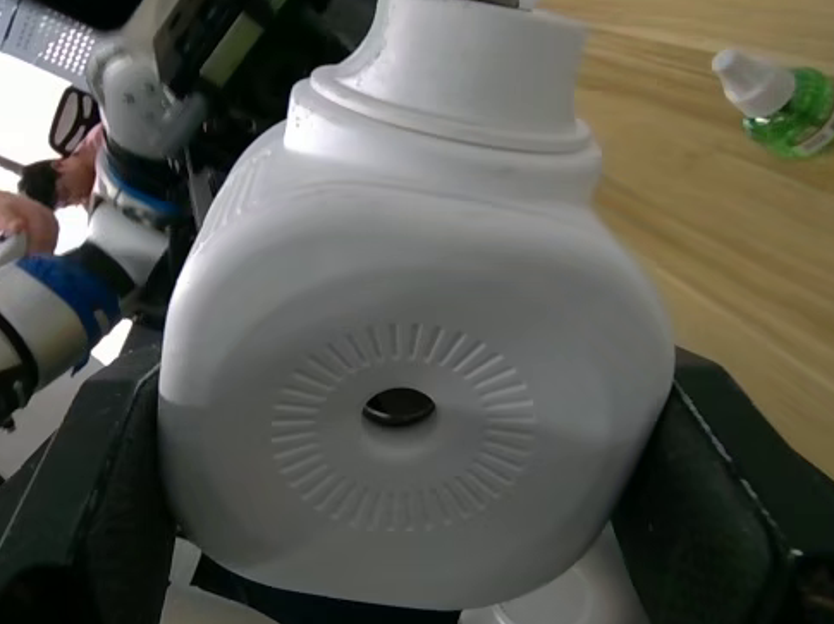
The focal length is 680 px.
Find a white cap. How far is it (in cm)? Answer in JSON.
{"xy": [760, 86], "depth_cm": 33.2}
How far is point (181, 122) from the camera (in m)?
0.185
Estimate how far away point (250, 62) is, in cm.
18.5
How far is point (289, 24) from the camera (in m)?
0.185
